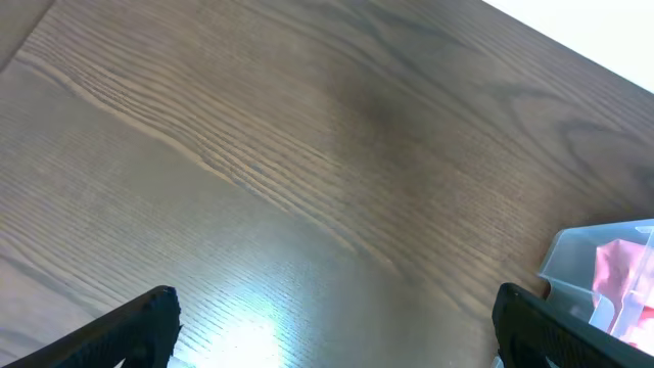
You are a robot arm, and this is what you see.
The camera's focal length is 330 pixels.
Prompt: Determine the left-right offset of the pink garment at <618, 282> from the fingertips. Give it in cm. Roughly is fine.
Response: Right by 28cm

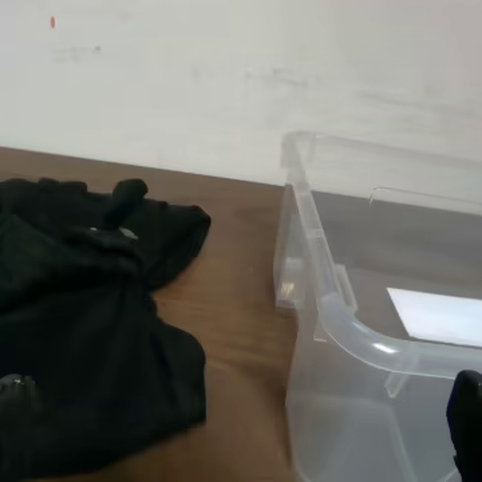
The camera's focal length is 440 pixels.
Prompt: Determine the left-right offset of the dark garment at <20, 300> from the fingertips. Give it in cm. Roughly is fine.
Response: Left by 13cm

